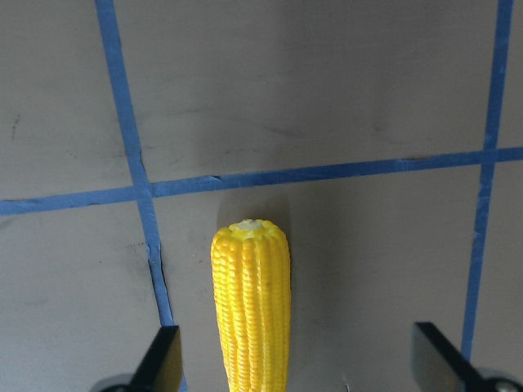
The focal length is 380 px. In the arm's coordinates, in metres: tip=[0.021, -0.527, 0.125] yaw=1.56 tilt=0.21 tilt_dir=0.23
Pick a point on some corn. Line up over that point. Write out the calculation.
Corn: at (249, 249)
Going straight down, the gripper lands at: (278, 257)
Error right in the image ≈ -0.017 m
Error up in the image ≈ 0.007 m
Image right, in the arm's axes = (cos(yaw), sin(yaw)) = (cos(1.56), sin(1.56)) = (0.011, 1.000)
Image up, in the arm's axes = (-sin(yaw), cos(yaw)) = (-1.000, 0.011)
Move = error right · image right + error up · image up = -0.017 · (0.011, 1.000) + 0.007 · (-1.000, 0.011) = (-0.007, -0.017) m
New position = tip + move = (0.021, -0.527) + (-0.007, -0.017) = (0.014, -0.544) m
Length of the move = √((-0.007)² + (-0.017)²) = 0.018 m
Lined up to begin with (within 0.02 m)? 0.018 < 0.02, so yes
